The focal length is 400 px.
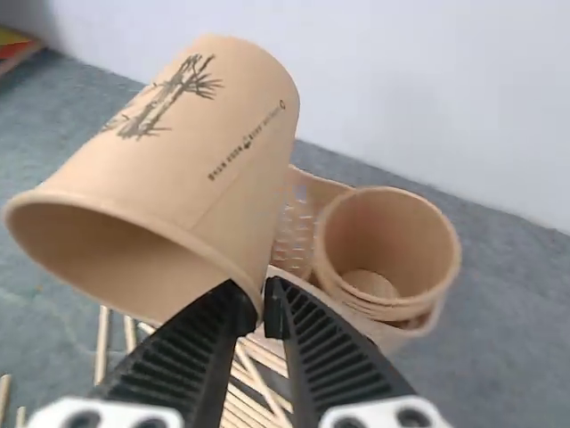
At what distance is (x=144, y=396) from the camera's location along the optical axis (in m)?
0.080

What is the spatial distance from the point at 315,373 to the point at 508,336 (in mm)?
355

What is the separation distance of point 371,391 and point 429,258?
0.575 feet

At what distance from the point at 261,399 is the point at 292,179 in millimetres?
183

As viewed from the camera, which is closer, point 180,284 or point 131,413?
point 131,413

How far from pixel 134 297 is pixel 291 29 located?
0.323 metres

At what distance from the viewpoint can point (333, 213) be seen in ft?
0.793

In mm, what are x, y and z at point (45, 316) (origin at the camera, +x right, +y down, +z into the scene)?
(-207, 94, 360)

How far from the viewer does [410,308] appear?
0.210m

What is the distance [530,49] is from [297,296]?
0.325 meters

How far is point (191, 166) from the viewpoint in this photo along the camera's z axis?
10.6 centimetres

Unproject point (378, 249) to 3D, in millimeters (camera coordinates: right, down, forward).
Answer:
(69, 28, 281)

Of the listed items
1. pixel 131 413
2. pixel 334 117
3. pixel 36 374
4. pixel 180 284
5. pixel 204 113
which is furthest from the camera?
pixel 334 117

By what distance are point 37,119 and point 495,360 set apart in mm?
557

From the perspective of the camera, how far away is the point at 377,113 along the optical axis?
0.429 metres

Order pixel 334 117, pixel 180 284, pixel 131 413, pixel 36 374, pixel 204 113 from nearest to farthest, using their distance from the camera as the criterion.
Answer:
pixel 131 413, pixel 204 113, pixel 180 284, pixel 36 374, pixel 334 117

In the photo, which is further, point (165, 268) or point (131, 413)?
point (165, 268)

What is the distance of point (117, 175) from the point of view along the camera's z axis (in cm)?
9.8

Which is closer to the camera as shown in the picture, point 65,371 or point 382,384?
point 382,384

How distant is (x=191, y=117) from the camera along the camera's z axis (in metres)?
0.115

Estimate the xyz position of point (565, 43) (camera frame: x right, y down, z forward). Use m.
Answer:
(0.222, -0.129, 0.313)

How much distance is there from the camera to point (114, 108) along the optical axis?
20.09 inches

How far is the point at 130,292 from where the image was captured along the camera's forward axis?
15.4cm
